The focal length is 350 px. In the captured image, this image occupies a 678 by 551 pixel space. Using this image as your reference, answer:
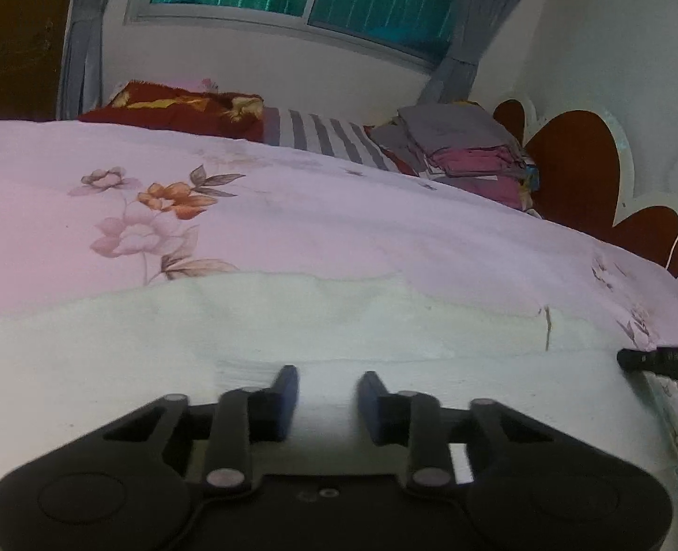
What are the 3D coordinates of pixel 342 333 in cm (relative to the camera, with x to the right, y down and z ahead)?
(0.2, 3.0, 18.0)

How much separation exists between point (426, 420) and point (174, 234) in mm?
176

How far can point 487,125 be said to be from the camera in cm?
132.4

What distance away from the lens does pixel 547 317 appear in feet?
0.86

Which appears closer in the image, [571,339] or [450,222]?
[571,339]

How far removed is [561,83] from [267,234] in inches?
71.56

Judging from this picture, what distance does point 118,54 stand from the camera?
3.812 ft

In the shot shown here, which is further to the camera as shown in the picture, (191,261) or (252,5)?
(252,5)

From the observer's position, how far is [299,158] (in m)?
0.36

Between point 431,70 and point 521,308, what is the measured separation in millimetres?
1749

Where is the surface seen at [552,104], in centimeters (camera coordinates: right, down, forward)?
(102.7, -84.0, 131.6)

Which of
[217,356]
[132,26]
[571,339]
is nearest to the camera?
[217,356]

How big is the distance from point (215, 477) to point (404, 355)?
5.41 inches

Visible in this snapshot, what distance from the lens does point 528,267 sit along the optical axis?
12.87 inches

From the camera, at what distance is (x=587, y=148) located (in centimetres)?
109.7

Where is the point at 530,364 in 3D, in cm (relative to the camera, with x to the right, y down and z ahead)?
(13.1, 5.9, 20.8)

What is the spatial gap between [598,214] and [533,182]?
0.32 meters

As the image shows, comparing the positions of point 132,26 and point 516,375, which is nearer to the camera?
point 516,375

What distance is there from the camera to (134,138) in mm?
284

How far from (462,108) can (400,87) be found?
355 mm

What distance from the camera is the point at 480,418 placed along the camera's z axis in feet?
0.28

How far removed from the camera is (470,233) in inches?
13.09

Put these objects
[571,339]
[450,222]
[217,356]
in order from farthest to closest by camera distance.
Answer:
[450,222], [571,339], [217,356]
